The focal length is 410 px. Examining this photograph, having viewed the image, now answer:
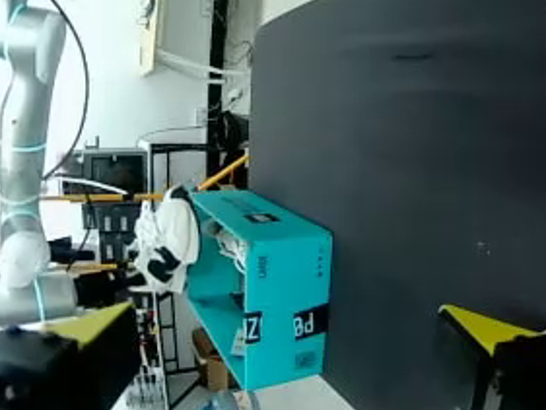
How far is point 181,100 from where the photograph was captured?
3.360m

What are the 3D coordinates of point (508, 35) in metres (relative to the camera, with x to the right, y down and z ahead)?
(0.242, -0.169, 0.344)

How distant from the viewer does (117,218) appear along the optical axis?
295.0 centimetres

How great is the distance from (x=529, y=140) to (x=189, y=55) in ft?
11.119

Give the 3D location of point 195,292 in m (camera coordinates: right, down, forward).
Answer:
(-0.199, 0.227, 1.027)

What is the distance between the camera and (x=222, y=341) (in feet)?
2.741

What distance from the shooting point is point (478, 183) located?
0.406 meters

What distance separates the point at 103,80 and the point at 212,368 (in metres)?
2.585

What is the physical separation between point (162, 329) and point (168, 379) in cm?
55.8

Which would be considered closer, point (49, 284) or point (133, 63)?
point (49, 284)

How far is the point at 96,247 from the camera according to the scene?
287.3cm

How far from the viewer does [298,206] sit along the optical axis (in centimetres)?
78.9

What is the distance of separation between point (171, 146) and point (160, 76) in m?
0.608

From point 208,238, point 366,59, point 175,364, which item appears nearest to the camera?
point 366,59

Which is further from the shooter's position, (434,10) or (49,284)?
(49,284)

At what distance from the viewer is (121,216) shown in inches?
116.23

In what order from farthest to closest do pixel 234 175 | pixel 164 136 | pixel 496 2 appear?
pixel 164 136
pixel 234 175
pixel 496 2

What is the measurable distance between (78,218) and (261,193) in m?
2.623

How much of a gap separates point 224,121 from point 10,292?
221.0 cm

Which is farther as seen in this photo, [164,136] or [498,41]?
[164,136]

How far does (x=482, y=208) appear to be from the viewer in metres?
0.404

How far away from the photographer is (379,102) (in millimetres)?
549

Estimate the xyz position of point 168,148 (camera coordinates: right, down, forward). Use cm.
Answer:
(-85.2, -44.9, 322.8)
